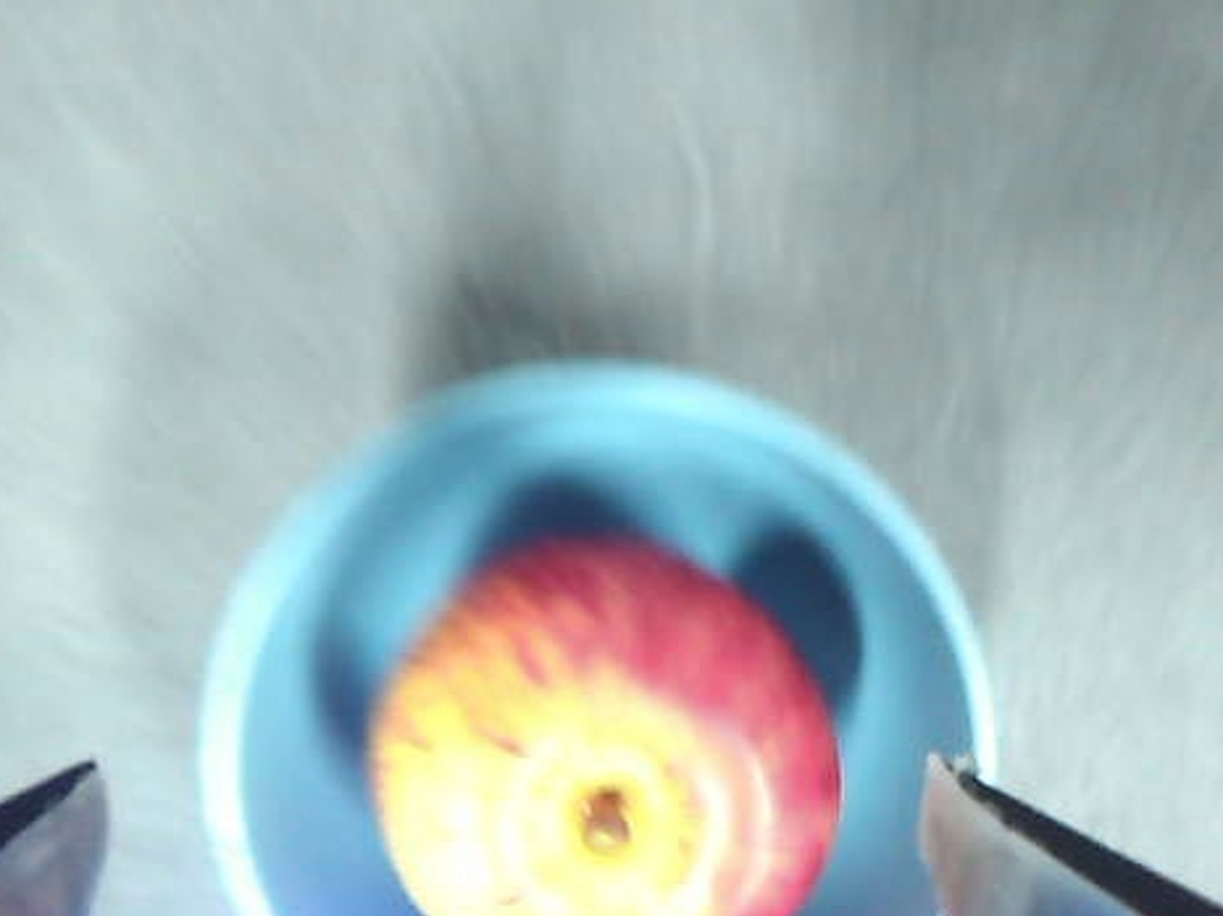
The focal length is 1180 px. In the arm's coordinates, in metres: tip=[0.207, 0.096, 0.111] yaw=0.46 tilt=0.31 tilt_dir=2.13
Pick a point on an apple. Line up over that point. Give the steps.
Apple: pixel (611, 769)
Spot straight below the gripper: (538, 717)
Error right in the image ~ 0.011 m
Error up in the image ~ -0.008 m
Image right, in the arm's axes = (cos(yaw), sin(yaw)) = (cos(0.46), sin(0.46)) = (0.896, 0.444)
Image up, in the arm's axes = (-sin(yaw), cos(yaw)) = (-0.444, 0.896)
Move = error right * image right + error up * image up = 0.011 * (0.896, 0.444) + (-0.008) * (-0.444, 0.896) = (0.013, -0.002) m
Goal = tip + move = (0.207, 0.096) + (0.013, -0.002) = (0.220, 0.094) m
Distance to move = sqrt(0.013**2 + (-0.002)**2) = 0.013 m
Lined up to begin with (within 0.02 m)? 0.013 < 0.02, so yes
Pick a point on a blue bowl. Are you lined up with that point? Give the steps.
Blue bowl: pixel (277, 806)
Spot straight below the gripper: (538, 717)
Error right in the image ~ -0.046 m
Error up in the image ~ -0.020 m
Image right, in the arm's axes = (cos(yaw), sin(yaw)) = (cos(0.46), sin(0.46)) = (0.896, 0.444)
Image up, in the arm's axes = (-sin(yaw), cos(yaw)) = (-0.444, 0.896)
Move = error right * image right + error up * image up = -0.046 * (0.896, 0.444) + (-0.020) * (-0.444, 0.896) = (-0.032, -0.038) m
Goal = tip + move = (0.207, 0.096) + (-0.032, -0.038) = (0.175, 0.058) m
Distance to move = sqrt((-0.032)**2 + (-0.038)**2) = 0.050 m
Lined up (within 0.02 m)? 0.050 >= 0.02, so no
